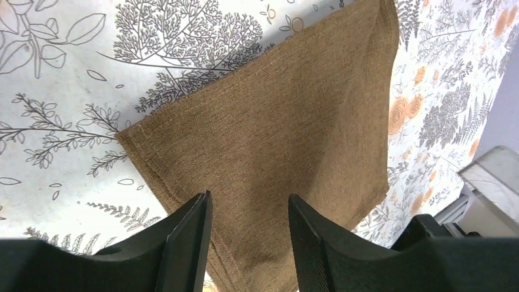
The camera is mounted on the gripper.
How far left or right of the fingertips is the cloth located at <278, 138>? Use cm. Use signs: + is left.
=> -2.2
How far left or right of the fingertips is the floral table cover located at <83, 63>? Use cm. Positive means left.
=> +7.6
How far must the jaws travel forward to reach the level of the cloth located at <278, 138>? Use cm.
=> 6.6
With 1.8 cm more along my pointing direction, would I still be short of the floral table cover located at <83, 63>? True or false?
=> true
